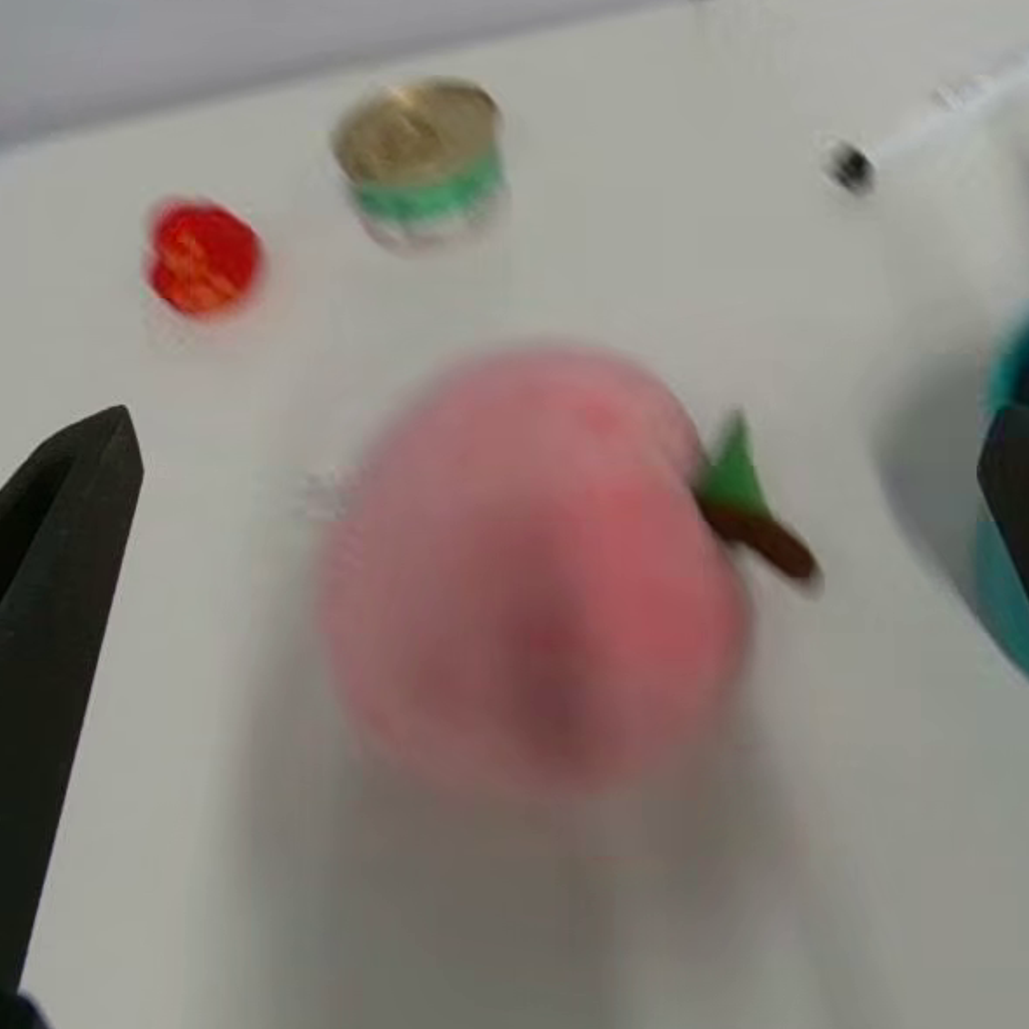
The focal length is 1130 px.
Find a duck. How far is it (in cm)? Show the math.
Location: (204, 255)
Edges: (200, 318), (210, 202)
Span in the image = √((210 − 200)² + (318 − 202)²) = 116 px
Real span ≈ 4.5 cm
Distance = focal length × real span ÷ span in the image = 1130 × 4.5 ÷ 116 = 43.8 cm
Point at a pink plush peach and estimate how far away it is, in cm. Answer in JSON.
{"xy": [536, 558], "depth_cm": 23.2}
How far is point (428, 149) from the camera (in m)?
0.428
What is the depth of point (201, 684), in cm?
32.6
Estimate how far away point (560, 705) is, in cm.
23.2
